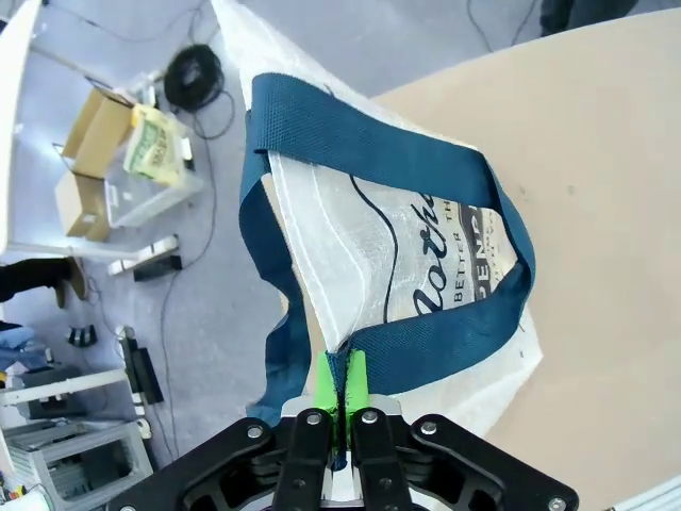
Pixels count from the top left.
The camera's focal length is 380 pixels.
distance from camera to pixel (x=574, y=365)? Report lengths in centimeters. 37.0 cm.
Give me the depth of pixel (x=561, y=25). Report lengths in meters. 0.891 m.
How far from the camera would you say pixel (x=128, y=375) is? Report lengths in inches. 75.4 in.
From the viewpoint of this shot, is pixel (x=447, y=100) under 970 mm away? Yep.
